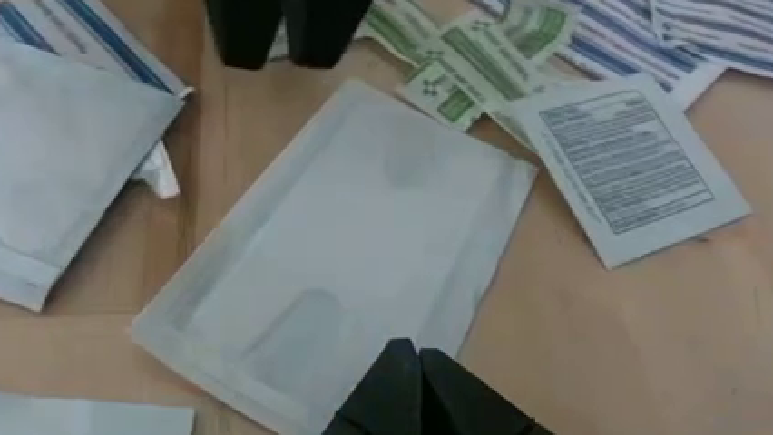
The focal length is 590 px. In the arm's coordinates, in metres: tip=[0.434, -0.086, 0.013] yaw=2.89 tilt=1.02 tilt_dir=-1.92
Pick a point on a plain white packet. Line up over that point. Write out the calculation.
Plain white packet: at (347, 261)
Where the gripper would land: (421, 377)
Gap right in the image: about -0.016 m
Gap up in the image: about 0.025 m
Image right, in the arm's axes = (cos(yaw), sin(yaw)) = (cos(2.89), sin(2.89)) = (-0.969, 0.249)
Image up, in the arm's axes = (-sin(yaw), cos(yaw)) = (-0.249, -0.969)
Move = gap right * image right + gap up * image up = -0.016 * (-0.969, 0.249) + 0.025 * (-0.249, -0.969) = (0.009, -0.028) m
New position = tip + move = (0.434, -0.086) + (0.009, -0.028) = (0.443, -0.114) m
Length of the move = sqrt(0.009^2 + (-0.028)^2) = 0.029 m
Lined up already (within 0.02 m)? 0.029 >= 0.02, so no
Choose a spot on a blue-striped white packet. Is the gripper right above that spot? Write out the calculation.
Blue-striped white packet: at (730, 19)
Where the gripper would land: (421, 377)
Gap right in the image: about 0.112 m
Gap up in the image: about 0.135 m
Image right, in the arm's axes = (cos(yaw), sin(yaw)) = (cos(2.89), sin(2.89)) = (-0.969, 0.249)
Image up, in the arm's axes = (-sin(yaw), cos(yaw)) = (-0.249, -0.969)
Move = gap right * image right + gap up * image up = 0.112 * (-0.969, 0.249) + 0.135 * (-0.249, -0.969) = (-0.142, -0.103) m
New position = tip + move = (0.434, -0.086) + (-0.142, -0.103) = (0.292, -0.189) m
Length of the move = sqrt((-0.142)^2 + (-0.103)^2) = 0.175 m
Lined up (within 0.02 m)? 0.175 >= 0.02, so no
